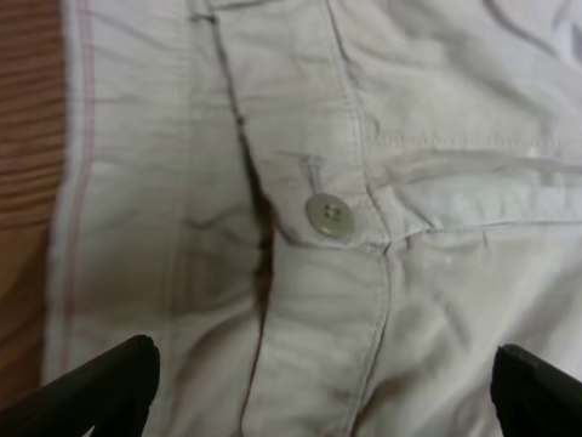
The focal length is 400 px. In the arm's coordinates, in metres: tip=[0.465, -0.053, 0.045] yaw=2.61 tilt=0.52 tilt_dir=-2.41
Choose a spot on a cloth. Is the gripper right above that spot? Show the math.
Cloth: pixel (498, 120)
Where the gripper would land: (304, 319)
Offset right in the picture ≈ 0.080 m
Offset up in the picture ≈ 0.077 m
Picture right, in the arm's axes = (cos(yaw), sin(yaw)) = (cos(2.61), sin(2.61)) = (-0.862, 0.507)
Picture up, in the arm's axes = (-sin(yaw), cos(yaw)) = (-0.507, -0.862)
Move = offset right × picture right + offset up × picture up = 0.080 × (-0.862, 0.507) + 0.077 × (-0.507, -0.862) = (-0.108, -0.026) m
New position = tip + move = (0.465, -0.053) + (-0.108, -0.026) = (0.357, -0.079) m
Length of the move = √((-0.108)² + (-0.026)²) = 0.111 m
Lined up (within 0.02 m)? 0.111 ≥ 0.02, so no
